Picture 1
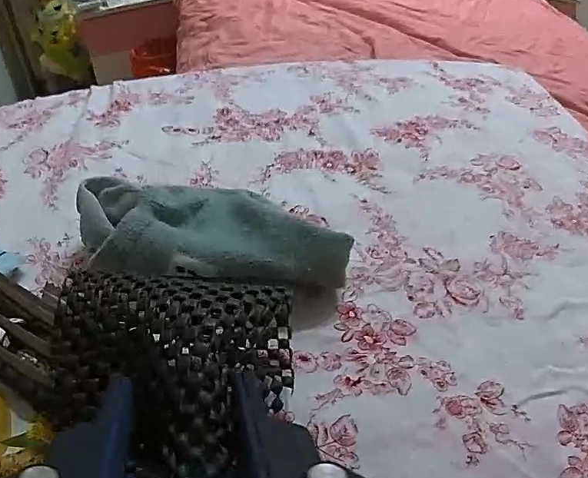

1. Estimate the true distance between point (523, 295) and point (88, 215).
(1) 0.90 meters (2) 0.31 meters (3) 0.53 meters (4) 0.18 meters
(4)
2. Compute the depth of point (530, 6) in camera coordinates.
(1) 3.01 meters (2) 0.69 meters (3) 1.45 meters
(3)
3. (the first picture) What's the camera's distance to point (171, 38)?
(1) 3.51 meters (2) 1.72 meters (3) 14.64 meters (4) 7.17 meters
(2)
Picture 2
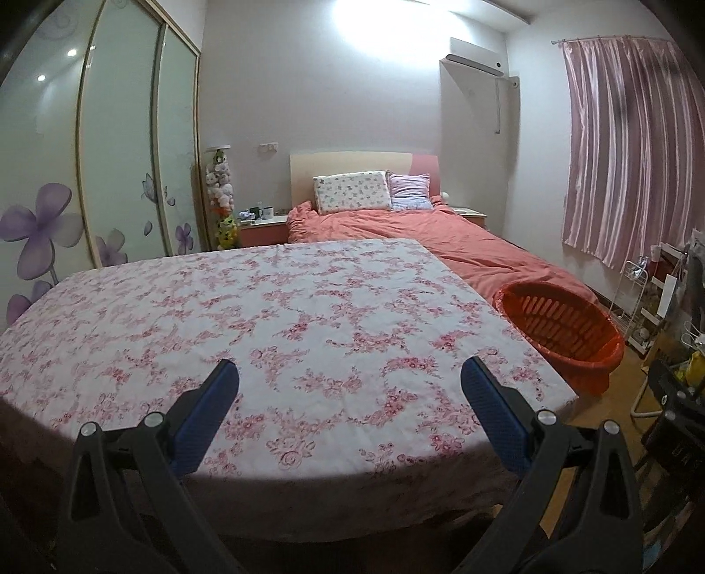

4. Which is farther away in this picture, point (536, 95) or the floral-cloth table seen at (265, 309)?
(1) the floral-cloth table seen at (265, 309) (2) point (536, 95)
(2)
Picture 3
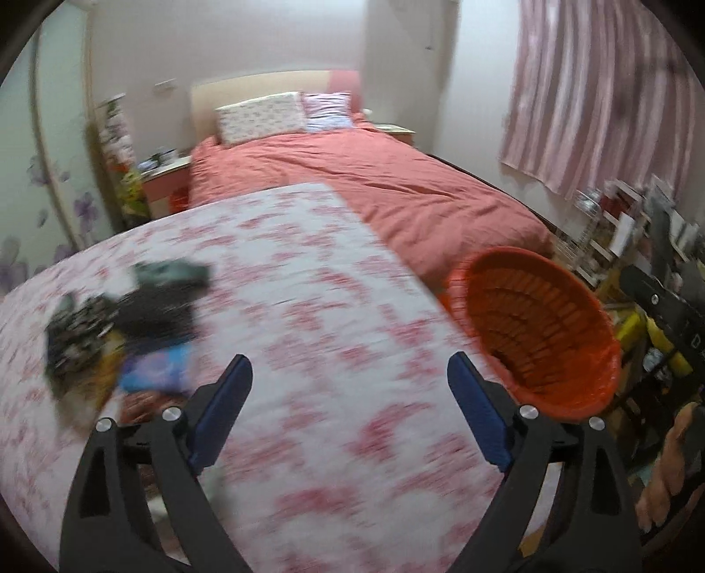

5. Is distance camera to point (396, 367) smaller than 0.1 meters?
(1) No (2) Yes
(1)
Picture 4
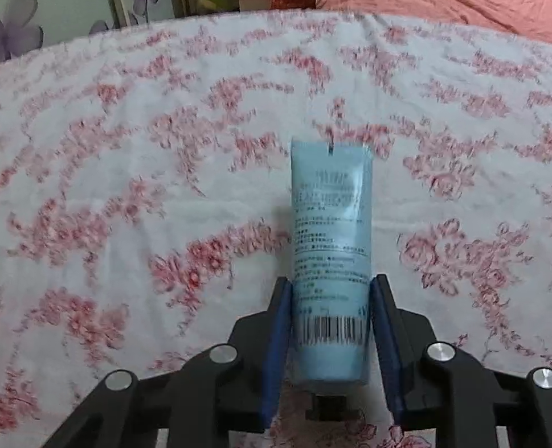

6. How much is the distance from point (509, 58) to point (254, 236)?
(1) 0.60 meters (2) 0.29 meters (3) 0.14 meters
(2)
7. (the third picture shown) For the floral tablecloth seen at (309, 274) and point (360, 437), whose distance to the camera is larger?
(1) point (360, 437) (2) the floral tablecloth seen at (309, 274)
(2)
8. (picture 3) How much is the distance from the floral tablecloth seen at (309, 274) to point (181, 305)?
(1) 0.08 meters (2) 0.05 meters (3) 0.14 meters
(3)
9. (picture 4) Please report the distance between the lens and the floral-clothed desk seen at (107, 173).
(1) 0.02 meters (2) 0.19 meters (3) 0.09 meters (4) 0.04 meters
(2)
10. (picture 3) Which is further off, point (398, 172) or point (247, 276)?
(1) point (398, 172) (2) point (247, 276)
(1)
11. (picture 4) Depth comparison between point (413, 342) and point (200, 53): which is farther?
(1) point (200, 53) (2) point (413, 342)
(1)
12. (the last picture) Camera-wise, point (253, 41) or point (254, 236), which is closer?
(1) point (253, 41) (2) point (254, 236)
(2)
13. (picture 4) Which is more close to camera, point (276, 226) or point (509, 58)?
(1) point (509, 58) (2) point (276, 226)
(2)
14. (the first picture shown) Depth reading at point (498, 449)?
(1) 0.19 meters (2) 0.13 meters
(2)
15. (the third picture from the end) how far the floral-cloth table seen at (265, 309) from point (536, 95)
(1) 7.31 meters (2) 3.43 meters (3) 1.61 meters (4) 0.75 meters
(2)
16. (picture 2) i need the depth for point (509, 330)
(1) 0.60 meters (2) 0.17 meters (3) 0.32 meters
(3)
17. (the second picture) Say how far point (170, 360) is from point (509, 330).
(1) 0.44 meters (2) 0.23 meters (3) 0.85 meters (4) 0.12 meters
(1)
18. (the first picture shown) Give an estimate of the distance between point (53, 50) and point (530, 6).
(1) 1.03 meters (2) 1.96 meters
(2)
